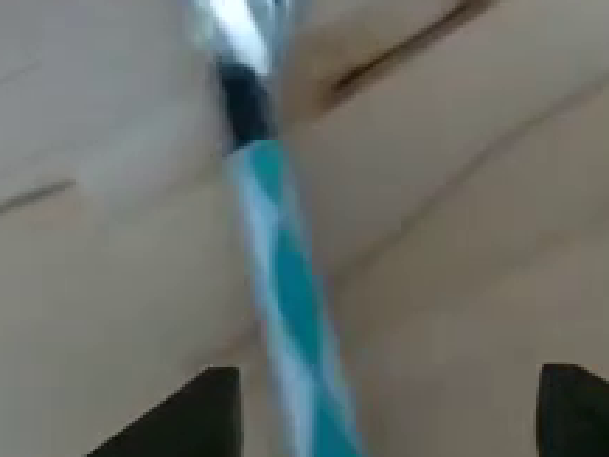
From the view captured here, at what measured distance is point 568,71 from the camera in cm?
12.6

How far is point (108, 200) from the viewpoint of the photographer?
0.423ft

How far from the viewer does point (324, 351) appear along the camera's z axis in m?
0.126

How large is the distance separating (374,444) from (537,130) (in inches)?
2.02

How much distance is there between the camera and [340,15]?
0.125m

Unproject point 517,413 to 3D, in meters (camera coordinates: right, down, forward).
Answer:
(0.031, 0.027, 0.133)

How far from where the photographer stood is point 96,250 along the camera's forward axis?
0.130 meters

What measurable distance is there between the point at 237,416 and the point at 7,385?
0.049m

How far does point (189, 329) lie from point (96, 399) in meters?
0.017

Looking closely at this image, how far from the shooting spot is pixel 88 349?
0.132m

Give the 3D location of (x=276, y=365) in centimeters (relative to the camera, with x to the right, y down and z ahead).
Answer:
(-0.4, 1.9, 12.6)

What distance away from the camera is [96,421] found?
0.438ft

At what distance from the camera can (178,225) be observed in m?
0.129

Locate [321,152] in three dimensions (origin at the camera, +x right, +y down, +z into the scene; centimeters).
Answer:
(0.2, -1.1, 12.8)

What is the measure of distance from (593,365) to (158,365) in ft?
0.208

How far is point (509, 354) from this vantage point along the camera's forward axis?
0.432 feet

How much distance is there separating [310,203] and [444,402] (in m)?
0.035

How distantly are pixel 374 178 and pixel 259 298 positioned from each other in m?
0.023
